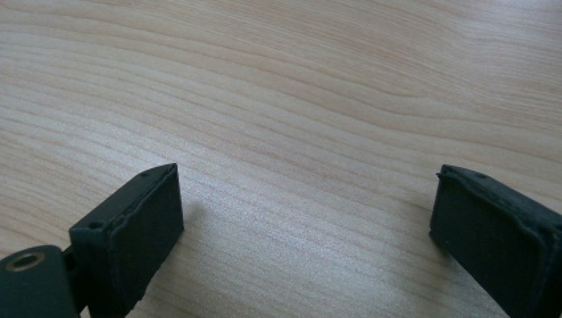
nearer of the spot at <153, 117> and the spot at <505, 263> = the spot at <505, 263>
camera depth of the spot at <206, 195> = 10.6 cm
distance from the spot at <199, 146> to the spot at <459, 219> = 9.1 cm
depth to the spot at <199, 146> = 11.5 cm
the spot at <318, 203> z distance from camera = 10.4 cm
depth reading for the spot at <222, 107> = 12.4 cm
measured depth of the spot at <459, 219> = 7.4 cm
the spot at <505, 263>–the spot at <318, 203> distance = 5.6 cm
